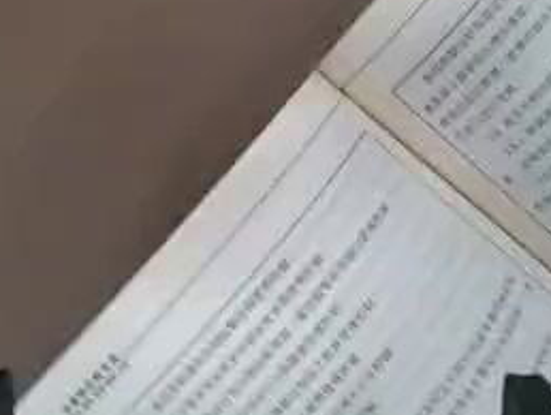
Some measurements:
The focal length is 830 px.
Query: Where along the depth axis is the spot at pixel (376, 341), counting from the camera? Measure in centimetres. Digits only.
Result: 24.3
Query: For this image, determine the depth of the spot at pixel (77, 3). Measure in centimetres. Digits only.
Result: 26.6
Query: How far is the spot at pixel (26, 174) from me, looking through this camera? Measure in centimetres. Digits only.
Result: 27.0
